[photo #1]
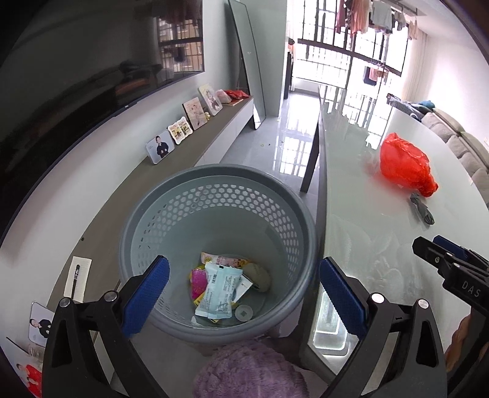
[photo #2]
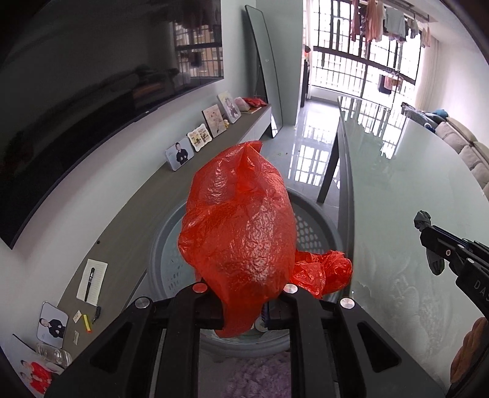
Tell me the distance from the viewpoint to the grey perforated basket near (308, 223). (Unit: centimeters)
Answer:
The camera is separated from the grey perforated basket near (308, 223) by 28.7 cm.
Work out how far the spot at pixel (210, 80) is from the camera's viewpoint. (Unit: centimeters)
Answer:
From where the picture was taken, the spot at pixel (210, 80) is about 95.0 cm away.
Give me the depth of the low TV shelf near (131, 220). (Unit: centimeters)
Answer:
Measured from the camera, the low TV shelf near (131, 220) is 67.5 cm away.
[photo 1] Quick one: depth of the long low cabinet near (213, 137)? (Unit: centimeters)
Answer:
The estimated depth of the long low cabinet near (213, 137) from the camera is 102.7 cm.
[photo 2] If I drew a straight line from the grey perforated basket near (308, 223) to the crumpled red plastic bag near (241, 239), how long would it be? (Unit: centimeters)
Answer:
The grey perforated basket near (308, 223) and the crumpled red plastic bag near (241, 239) are 23.6 cm apart.
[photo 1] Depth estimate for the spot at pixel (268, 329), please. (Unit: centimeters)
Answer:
Looking through the camera, the spot at pixel (268, 329) is about 15.2 cm away.
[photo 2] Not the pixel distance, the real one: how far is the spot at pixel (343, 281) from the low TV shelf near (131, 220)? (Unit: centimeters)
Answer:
A straight line from the spot at pixel (343, 281) to the low TV shelf near (131, 220) would be 78.0 cm long.
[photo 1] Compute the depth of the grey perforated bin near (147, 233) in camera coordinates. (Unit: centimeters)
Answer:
The camera sees the grey perforated bin near (147, 233) at a depth of 26.9 cm.
